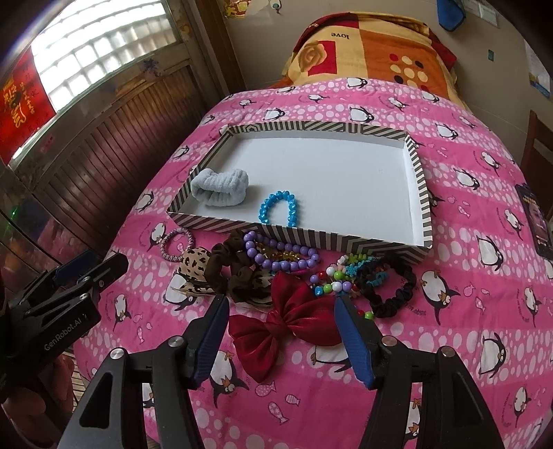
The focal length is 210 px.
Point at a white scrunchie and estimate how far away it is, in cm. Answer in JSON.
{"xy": [212, 189], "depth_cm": 26.5}
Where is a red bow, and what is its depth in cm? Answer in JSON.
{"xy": [304, 315], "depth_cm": 18.4}
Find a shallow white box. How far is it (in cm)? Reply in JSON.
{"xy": [356, 180], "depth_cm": 27.4}
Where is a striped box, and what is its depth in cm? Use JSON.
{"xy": [319, 239], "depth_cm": 20.9}
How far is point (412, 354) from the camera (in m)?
0.066
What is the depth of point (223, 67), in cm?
59.4
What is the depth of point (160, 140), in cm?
51.1
